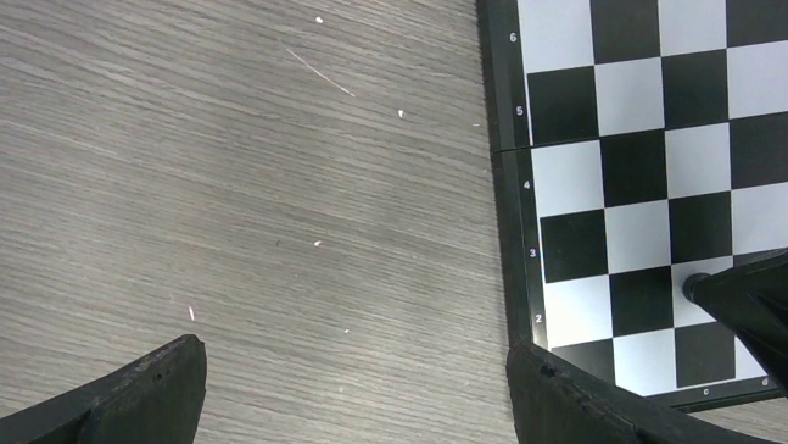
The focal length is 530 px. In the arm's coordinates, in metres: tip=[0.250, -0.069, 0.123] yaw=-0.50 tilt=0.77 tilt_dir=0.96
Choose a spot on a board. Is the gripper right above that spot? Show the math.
Board: at (685, 99)
Where the gripper would land: (335, 297)
Offset right in the picture ≈ 0.160 m
Offset up in the picture ≈ 0.092 m
Picture right, in the arm's axes = (cos(yaw), sin(yaw)) = (cos(-0.50), sin(-0.50)) = (0.878, -0.479)
Picture up, in the arm's axes = (-sin(yaw), cos(yaw)) = (0.479, 0.878)
Move = offset right × picture right + offset up × picture up = 0.160 × (0.878, -0.479) + 0.092 × (0.479, 0.878) = (0.185, 0.004) m
New position = tip + move = (0.250, -0.069) + (0.185, 0.004) = (0.435, -0.065) m
Distance to move = √(0.185² + 0.004²) = 0.185 m
Lined up (within 0.02 m)? 0.185 ≥ 0.02, so no
